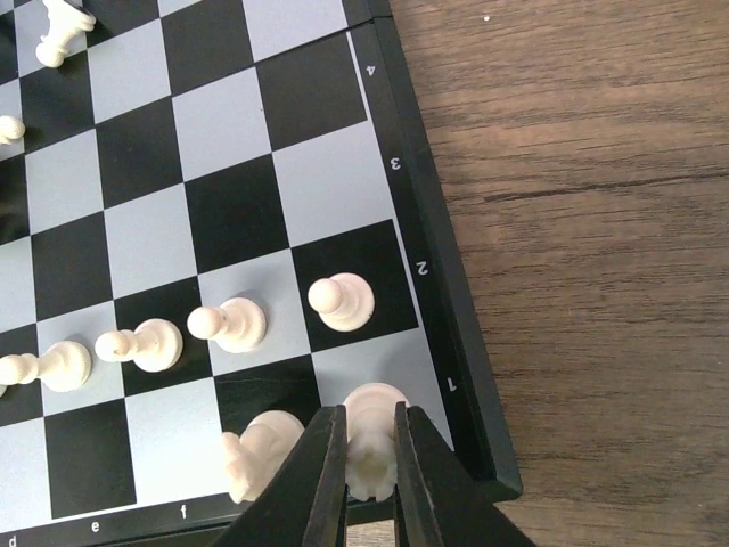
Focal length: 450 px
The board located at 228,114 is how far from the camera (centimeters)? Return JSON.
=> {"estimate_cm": 14.5}
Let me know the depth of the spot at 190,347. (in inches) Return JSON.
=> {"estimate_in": 5.3}
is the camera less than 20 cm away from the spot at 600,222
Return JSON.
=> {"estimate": true}
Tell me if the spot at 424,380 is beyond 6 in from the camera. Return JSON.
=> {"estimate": false}
